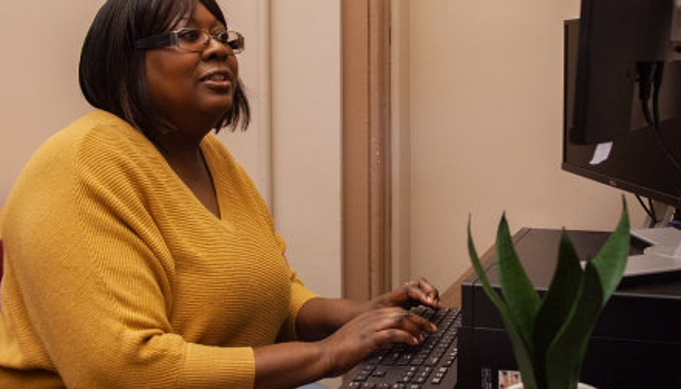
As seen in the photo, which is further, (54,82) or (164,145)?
(54,82)

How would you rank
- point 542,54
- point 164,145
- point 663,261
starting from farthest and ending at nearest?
point 542,54, point 164,145, point 663,261

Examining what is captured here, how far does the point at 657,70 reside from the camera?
977 millimetres

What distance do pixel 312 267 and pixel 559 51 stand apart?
86cm

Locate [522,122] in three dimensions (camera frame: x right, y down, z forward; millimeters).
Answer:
(481, -189, 2009)

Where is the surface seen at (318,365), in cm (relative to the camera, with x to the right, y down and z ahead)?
(-3, 23, 107)

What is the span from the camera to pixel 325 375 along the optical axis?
1.07 metres

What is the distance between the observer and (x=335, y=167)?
2.04 meters

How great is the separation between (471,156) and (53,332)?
1303 millimetres

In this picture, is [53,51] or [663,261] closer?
[663,261]

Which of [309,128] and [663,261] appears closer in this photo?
[663,261]

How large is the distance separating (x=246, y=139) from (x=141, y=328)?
1128 mm

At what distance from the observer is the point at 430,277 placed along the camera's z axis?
2.17 meters

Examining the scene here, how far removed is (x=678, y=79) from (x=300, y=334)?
807 millimetres

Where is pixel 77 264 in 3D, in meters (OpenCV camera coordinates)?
(-0.33, 0.09, 1.01)

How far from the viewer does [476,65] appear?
2034 millimetres

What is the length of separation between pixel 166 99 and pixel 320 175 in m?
0.83

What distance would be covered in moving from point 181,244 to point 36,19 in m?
1.40

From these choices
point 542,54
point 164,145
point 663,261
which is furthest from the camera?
point 542,54

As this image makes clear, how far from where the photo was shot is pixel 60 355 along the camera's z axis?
3.37ft

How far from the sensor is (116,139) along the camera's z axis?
3.74 feet

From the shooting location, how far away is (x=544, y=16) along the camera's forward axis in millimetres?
1959

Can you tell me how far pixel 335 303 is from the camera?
4.72 feet
